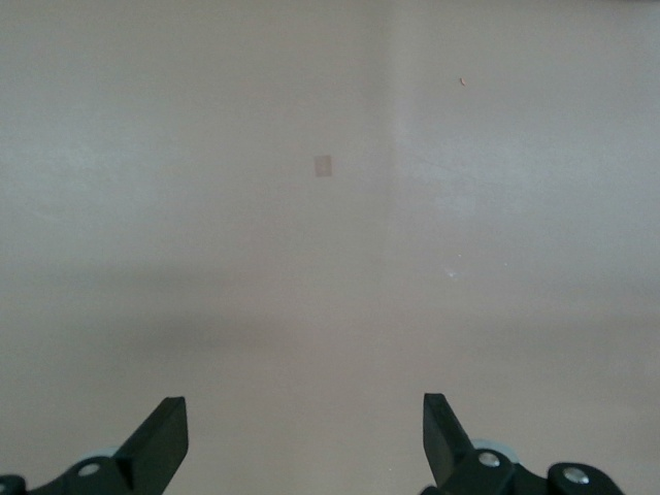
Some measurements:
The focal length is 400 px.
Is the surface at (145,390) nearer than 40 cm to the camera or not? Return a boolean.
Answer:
False
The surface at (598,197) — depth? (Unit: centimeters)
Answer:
The camera is 58.4 cm from the surface at (598,197).
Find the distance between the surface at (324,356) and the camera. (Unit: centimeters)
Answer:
Approximately 59.6 cm.
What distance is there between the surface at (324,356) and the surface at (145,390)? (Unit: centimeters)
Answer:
Somewhere around 27.1 cm.
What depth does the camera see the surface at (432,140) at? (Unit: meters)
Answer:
0.567 m.
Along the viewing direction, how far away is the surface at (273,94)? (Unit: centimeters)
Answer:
Roughly 55.2 cm.
